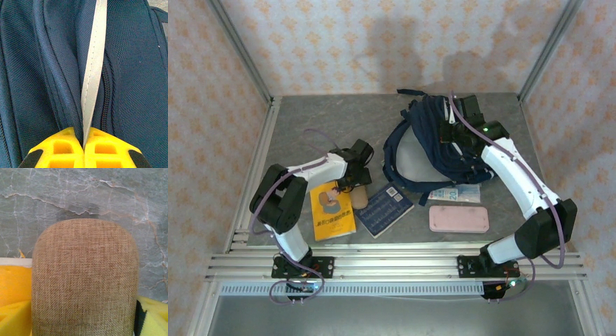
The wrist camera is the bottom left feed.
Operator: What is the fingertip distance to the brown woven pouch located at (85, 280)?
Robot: 3.1 centimeters
